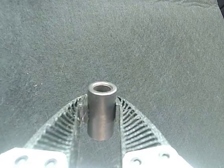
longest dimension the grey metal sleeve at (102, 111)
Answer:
42 mm
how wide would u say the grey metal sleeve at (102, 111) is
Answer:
19 mm
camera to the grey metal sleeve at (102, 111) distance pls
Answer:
117 mm
